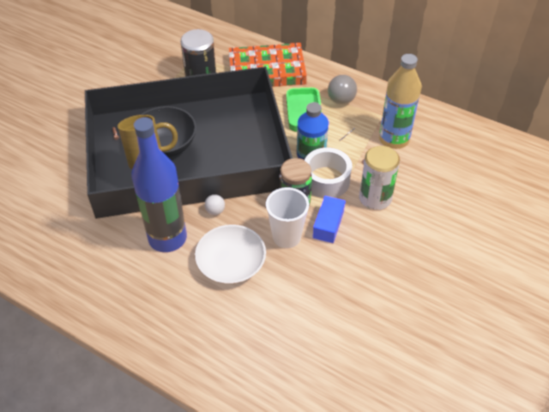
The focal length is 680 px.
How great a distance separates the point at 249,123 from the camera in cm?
150.0

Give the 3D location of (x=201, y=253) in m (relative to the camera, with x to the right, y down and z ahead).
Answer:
(-0.137, 0.089, 1.264)

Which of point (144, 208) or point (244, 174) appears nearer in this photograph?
point (144, 208)

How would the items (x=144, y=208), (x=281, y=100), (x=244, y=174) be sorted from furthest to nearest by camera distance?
1. (x=281, y=100)
2. (x=244, y=174)
3. (x=144, y=208)

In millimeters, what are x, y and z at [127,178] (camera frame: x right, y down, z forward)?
(-304, -58, 1401)

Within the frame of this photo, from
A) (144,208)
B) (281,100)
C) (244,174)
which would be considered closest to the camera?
(144,208)

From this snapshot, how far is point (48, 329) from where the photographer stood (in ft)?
7.247

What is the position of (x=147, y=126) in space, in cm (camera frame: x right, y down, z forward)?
(-20.0, -12.6, 107.3)

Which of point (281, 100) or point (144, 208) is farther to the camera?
point (281, 100)

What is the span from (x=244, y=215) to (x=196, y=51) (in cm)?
40.8

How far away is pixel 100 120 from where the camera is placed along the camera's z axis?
1.508m

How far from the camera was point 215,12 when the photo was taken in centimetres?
197.9

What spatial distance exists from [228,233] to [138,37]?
67.2 cm

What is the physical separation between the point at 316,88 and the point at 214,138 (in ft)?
0.878

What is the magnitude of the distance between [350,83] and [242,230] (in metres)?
0.437

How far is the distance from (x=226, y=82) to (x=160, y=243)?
44.3 cm

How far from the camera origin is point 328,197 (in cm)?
132.2

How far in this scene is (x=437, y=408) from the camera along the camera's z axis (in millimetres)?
1095

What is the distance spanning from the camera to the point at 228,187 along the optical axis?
4.403 ft

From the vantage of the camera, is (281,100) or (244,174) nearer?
(244,174)

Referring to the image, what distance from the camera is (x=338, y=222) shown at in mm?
1289

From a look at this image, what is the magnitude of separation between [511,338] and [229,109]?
2.505ft

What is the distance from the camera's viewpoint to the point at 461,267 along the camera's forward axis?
126.5 cm
